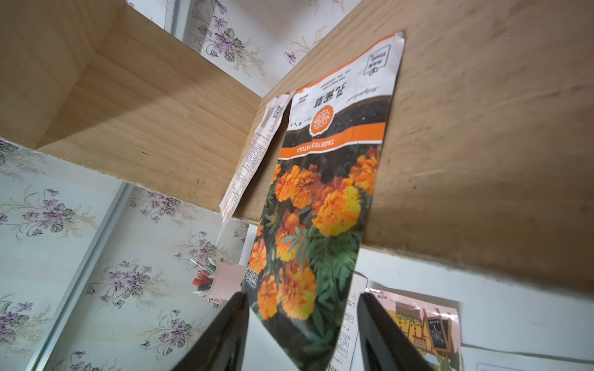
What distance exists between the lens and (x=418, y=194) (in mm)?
82

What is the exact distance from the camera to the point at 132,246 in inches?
24.42

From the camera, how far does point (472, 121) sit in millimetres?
76

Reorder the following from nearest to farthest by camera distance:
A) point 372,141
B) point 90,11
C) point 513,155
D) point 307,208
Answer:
point 513,155, point 372,141, point 307,208, point 90,11

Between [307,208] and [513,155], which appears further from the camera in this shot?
[307,208]

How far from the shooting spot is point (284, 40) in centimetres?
38.1

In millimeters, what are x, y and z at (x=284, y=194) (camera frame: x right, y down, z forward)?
(-11, 7, 162)

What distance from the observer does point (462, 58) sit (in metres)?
0.089

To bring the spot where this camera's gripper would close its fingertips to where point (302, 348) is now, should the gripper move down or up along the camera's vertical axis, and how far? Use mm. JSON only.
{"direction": "down", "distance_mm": 22}

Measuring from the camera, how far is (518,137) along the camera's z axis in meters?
0.064

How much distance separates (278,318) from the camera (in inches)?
4.62

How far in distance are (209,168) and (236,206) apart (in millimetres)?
98

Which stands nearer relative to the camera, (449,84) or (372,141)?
(449,84)

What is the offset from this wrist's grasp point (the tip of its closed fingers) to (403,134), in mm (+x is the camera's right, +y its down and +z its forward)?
(49, -73, 4)

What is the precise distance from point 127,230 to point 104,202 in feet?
0.315

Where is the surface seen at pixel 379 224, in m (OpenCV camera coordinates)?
(0.036, 0.016, 0.092)

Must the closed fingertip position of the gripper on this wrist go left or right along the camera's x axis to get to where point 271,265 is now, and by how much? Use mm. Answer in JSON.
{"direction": "left", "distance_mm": 19}

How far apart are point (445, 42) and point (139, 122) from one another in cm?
32.7

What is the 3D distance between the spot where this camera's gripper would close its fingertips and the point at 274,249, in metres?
0.055

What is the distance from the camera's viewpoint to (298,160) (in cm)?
16.3

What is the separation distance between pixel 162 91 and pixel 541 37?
354 mm

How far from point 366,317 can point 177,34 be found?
466 mm

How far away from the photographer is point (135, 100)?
0.270 metres

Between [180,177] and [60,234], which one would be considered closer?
[180,177]

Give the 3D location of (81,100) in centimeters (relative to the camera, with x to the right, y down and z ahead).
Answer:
(-25.3, -9.1, 24.2)

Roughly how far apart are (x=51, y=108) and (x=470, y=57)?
1.174 ft

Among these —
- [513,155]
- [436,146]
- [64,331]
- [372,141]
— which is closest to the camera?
[513,155]
